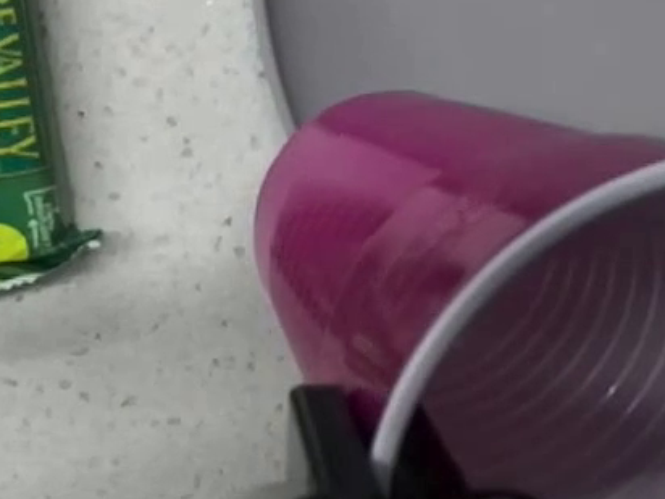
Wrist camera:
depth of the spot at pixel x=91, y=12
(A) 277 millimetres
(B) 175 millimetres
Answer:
A
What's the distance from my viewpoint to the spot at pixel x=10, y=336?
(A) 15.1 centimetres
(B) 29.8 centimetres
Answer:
B
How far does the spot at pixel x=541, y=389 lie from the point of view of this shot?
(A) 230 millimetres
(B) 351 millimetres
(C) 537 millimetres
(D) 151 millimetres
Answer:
A
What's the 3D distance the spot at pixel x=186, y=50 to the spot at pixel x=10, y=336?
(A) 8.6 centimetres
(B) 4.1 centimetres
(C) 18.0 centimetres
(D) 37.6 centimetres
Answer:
A
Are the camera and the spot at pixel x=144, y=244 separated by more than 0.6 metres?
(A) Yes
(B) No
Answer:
B
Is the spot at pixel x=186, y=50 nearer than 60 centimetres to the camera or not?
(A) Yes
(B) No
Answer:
A
